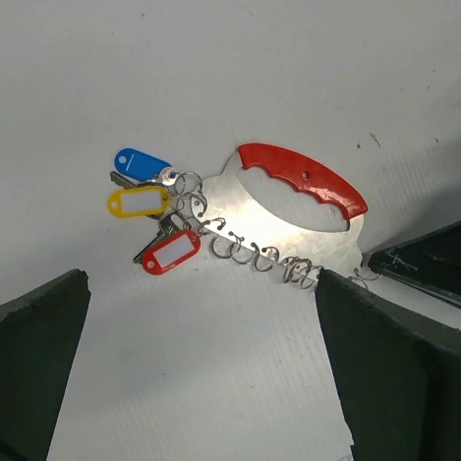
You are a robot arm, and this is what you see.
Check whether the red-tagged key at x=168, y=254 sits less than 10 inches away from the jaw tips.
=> yep
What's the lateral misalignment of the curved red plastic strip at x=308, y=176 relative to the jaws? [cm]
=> right 8.4 centimeters
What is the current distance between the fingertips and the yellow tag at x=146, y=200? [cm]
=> 16.7 centimeters
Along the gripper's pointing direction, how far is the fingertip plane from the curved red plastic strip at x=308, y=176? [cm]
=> 15.6 centimeters
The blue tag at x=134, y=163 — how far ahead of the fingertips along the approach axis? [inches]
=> 6.0 inches
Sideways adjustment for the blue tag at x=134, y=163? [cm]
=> left 5.7 centimeters
